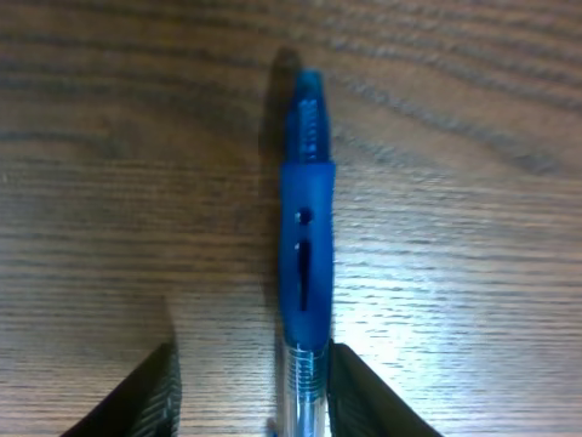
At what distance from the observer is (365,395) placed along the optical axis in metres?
0.07

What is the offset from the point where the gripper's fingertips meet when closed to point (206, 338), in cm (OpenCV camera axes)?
(-1.2, -0.5, 0.1)

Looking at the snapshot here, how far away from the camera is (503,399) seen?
11.5 cm

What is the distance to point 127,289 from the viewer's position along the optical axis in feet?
0.29

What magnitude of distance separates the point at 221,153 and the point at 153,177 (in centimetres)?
1.5

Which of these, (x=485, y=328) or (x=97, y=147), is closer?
(x=97, y=147)

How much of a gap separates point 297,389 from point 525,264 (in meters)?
0.06

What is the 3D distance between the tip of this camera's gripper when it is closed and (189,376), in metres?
0.02

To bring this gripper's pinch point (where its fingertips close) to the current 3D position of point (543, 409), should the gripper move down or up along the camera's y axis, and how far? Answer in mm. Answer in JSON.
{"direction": "down", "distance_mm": 20}

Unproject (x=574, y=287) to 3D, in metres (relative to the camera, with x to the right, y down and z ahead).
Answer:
(0.072, 0.018, 0.107)

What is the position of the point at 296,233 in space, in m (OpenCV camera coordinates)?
(0.001, 0.003, 0.081)

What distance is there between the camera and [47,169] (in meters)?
0.08

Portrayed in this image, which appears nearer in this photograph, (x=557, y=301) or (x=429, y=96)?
(x=429, y=96)

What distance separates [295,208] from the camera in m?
0.08

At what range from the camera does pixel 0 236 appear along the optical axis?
0.08 meters

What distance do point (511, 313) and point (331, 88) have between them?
0.07m

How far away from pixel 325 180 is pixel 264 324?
4.0 cm

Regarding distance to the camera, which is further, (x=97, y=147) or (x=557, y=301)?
(x=557, y=301)

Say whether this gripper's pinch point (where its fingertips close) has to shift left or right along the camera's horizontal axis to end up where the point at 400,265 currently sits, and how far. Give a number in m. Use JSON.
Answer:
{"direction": "right", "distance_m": 0.035}

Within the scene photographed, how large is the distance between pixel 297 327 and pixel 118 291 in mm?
42

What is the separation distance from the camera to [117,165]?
80 mm

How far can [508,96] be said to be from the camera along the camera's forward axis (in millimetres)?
89

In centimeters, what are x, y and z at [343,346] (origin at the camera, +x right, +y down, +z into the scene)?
(1.2, 2.9, 9.0)

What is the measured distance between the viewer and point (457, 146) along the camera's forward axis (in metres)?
0.09

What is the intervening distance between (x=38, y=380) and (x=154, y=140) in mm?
67
